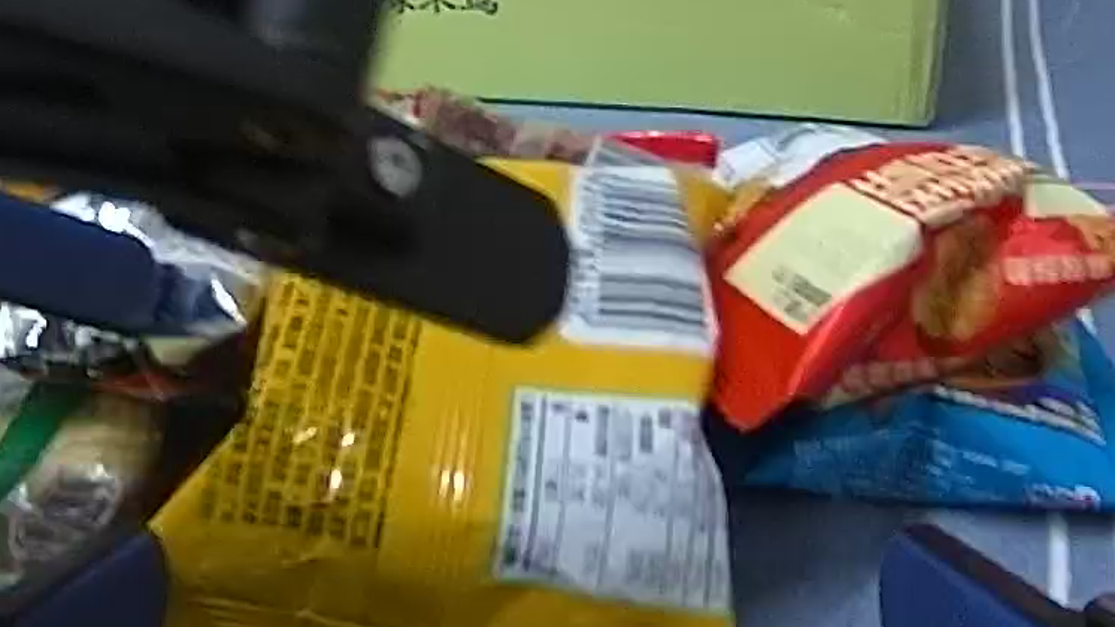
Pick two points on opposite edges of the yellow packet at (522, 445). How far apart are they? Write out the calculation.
Real span ≈ 7.2 cm
Opposite edges: (228, 438), (710, 451)
Apparent span = sqrt((710 - 228)^2 + (451 - 438)^2) = 482 px
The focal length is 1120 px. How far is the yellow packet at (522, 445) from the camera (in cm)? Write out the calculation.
Depth = focal length * real span / apparent span = 1120 * 7.2 / 482 = 16.7 cm
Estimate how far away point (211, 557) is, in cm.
15.1
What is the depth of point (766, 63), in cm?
36.8
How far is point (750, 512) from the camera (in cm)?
21.3
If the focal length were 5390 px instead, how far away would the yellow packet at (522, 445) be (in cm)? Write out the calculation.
Depth = focal length * real span / apparent span = 5390 * 7.2 / 482 = 80.5 cm
